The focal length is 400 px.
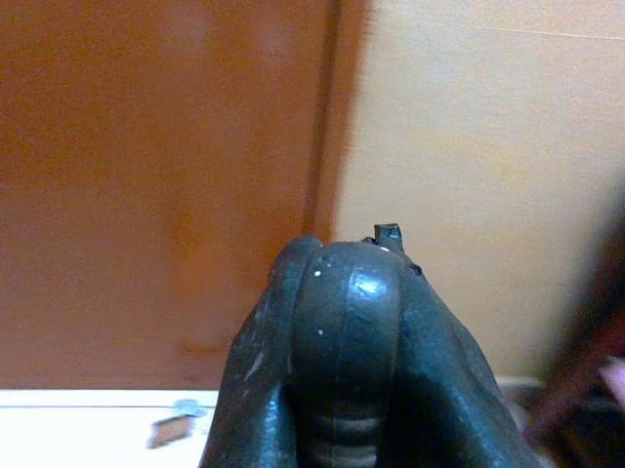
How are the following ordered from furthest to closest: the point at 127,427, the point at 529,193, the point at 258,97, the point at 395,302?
the point at 127,427 > the point at 529,193 > the point at 258,97 > the point at 395,302

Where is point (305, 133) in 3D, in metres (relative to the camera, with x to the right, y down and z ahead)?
(-0.012, -0.120, 0.496)

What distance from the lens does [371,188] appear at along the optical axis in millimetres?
552

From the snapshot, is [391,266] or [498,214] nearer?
[391,266]

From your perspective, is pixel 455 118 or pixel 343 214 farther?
pixel 343 214

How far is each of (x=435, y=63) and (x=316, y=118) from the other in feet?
0.489

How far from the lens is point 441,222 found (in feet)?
1.944

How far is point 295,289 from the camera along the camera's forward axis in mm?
67

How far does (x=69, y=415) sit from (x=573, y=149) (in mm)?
1010

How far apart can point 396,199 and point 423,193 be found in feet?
0.123

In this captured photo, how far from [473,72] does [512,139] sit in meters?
0.113

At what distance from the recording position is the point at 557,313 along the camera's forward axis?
30.55 inches

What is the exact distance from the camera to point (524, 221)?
0.607 m

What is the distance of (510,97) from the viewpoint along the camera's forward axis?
0.483 metres

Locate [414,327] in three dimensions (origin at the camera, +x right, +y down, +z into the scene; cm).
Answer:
(1.5, 1.5, 6.1)

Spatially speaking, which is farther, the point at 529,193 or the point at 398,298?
the point at 529,193

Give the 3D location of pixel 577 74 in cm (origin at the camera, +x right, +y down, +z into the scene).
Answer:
(31.3, -18.3, 47.1)

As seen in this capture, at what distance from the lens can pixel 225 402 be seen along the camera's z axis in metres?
0.061

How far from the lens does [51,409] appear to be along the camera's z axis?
803 mm

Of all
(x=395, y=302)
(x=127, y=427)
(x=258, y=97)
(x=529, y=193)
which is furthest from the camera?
(x=127, y=427)

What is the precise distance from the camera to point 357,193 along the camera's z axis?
556 millimetres

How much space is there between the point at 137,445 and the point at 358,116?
2.424 feet

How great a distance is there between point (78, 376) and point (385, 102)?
795 mm
